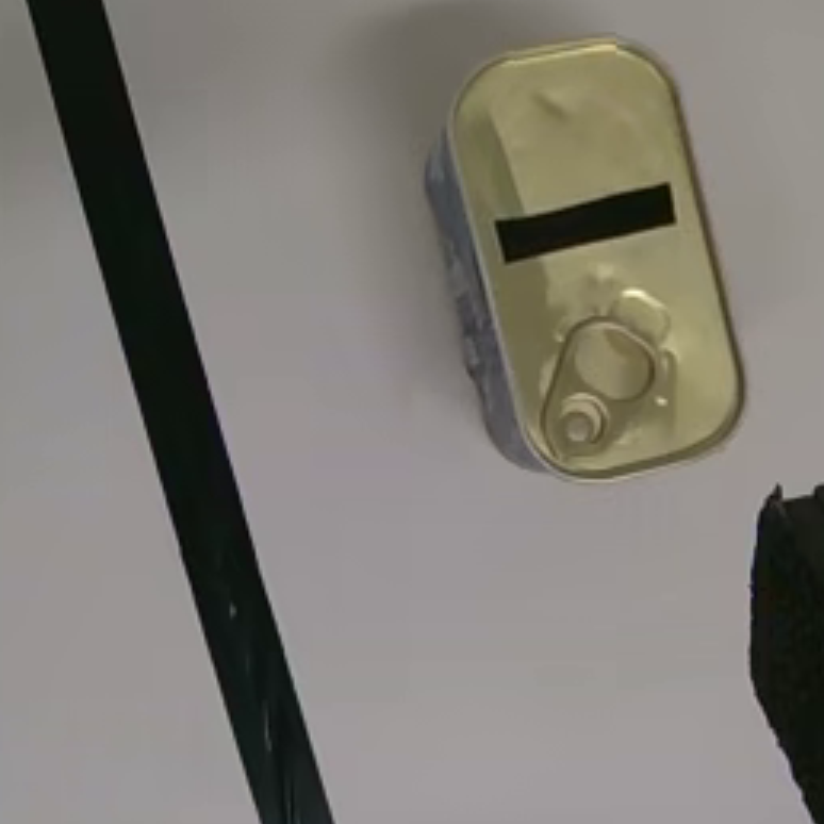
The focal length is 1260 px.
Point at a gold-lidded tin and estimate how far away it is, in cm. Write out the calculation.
Position in the image: (602, 273)
Endpoints: (528, 50), (629, 473)
Span in pixels = sqrt((629 - 528)^2 + (473 - 50)^2) = 435 px
Physical span ≈ 10.0 cm
Distance = focal length * physical span / span in pixels = 1260 * 10.0 / 435 = 29.0 cm
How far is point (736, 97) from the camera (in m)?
0.35
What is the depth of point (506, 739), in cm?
33.1
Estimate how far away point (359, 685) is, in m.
0.32
